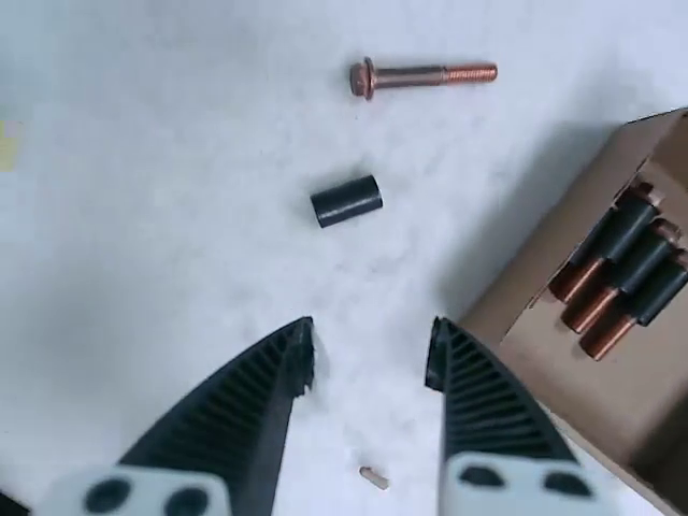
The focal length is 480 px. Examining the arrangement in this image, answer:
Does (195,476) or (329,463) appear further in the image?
(329,463)

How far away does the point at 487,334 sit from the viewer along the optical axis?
228 mm

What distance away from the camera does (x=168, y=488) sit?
0.232 feet

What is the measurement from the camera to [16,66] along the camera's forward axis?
0.232m

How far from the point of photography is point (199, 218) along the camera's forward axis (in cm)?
24.5

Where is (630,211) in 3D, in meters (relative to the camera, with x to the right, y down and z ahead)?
(0.132, -0.023, 0.232)

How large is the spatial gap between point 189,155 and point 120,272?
0.070m

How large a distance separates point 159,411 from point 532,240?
21.5 centimetres

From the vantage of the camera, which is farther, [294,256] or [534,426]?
[294,256]

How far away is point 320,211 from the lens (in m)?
0.231

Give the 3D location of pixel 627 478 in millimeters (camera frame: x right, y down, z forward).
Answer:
(118, 96, 210)

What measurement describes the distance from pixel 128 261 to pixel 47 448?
0.366 ft

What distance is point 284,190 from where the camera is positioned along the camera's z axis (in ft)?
0.802

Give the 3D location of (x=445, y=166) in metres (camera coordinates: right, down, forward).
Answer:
(0.046, -0.047, 0.245)

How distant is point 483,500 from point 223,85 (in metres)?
0.219

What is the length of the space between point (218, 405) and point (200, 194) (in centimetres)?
16.8

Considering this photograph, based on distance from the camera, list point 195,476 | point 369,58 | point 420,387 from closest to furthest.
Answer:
1. point 195,476
2. point 369,58
3. point 420,387

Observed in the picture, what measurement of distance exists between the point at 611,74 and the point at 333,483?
0.841 ft

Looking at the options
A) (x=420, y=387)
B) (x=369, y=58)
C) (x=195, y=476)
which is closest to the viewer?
(x=195, y=476)

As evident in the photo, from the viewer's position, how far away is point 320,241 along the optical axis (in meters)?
0.249

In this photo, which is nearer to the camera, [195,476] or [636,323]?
[195,476]

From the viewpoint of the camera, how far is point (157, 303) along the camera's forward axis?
25.1cm

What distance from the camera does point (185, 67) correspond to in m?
0.234
